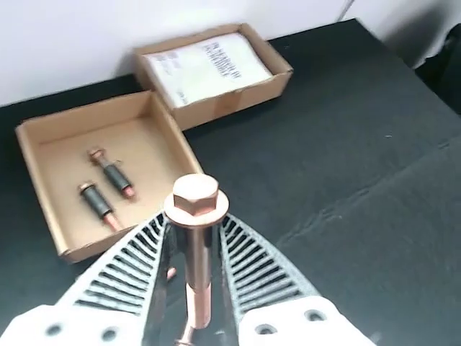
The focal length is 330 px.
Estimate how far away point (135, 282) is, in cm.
9.0
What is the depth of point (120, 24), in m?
0.41
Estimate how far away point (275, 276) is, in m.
0.09
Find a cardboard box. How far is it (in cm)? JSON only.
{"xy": [155, 169], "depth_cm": 39.2}
